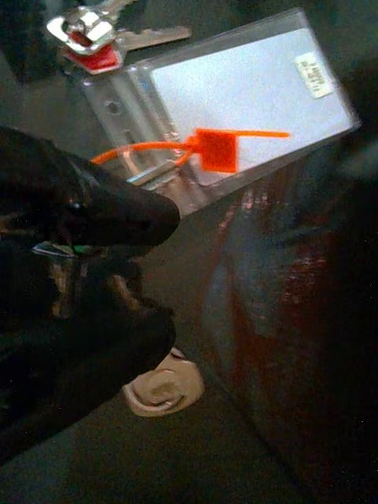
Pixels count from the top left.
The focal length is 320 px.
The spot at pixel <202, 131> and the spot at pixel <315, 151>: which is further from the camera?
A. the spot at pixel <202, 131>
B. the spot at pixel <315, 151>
B
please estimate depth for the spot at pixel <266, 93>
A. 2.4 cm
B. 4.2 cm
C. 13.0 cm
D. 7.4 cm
C
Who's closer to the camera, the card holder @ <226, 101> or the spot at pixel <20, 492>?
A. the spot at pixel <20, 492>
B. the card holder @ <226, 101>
A
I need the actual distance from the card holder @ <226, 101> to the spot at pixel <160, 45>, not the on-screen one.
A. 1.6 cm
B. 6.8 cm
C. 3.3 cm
C
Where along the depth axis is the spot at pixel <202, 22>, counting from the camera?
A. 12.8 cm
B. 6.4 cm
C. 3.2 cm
A
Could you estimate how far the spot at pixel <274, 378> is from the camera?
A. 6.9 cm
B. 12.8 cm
B
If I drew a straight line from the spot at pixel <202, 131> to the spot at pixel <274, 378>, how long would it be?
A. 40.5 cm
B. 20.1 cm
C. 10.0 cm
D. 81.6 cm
C
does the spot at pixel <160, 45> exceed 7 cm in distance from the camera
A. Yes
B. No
A
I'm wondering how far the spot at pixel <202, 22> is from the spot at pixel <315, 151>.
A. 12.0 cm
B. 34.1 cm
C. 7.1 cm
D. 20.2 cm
C
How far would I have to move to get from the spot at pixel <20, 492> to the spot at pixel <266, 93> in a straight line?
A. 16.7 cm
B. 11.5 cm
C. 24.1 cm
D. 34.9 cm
A
